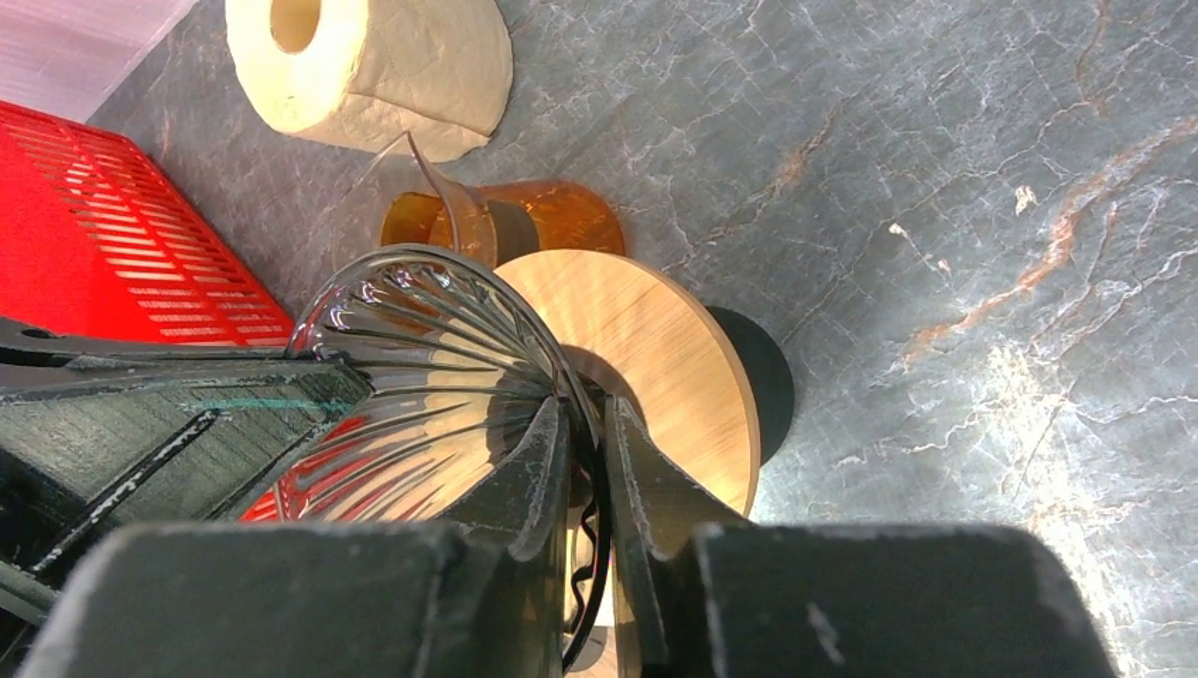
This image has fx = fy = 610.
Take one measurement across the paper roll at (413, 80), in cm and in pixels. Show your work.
Real span ≈ 14.3 cm
Opposite edges: (239, 80), (510, 80)
Span in the image = 510 - 239 = 271 px
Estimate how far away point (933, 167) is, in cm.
26.2
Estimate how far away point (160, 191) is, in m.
0.52
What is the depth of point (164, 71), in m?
0.55
